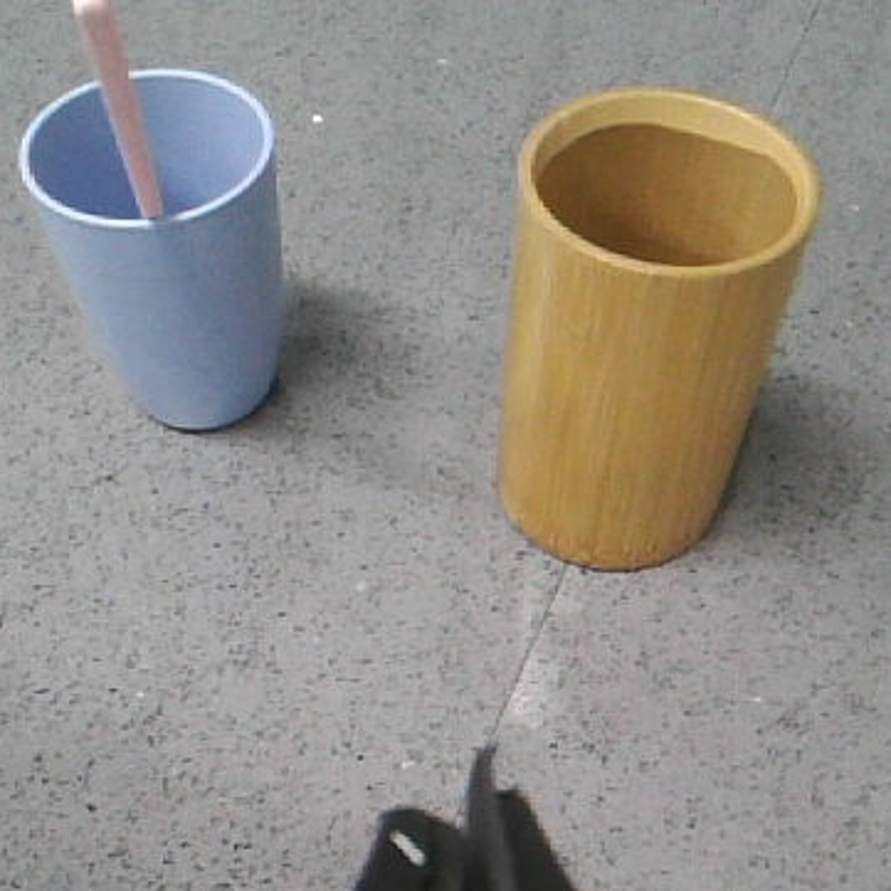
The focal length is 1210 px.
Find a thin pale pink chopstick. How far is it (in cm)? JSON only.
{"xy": [117, 67], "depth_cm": 27.9}
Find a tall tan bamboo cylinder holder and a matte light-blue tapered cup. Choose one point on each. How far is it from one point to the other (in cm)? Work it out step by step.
Tall tan bamboo cylinder holder: at (667, 211), depth ≈ 37.9 cm
Matte light-blue tapered cup: at (178, 294), depth ≈ 38.2 cm
Gap in the image plane ≈ 15.5 cm
Depth gap = 38.2 − 37.9 = 0.3 cm
Distance = √(gap in the image plane² + depth gap²) = √(15.5² + 0.3²) = 15.5 cm
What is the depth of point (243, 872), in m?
0.353
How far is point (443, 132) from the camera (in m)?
0.561
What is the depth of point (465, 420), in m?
0.456
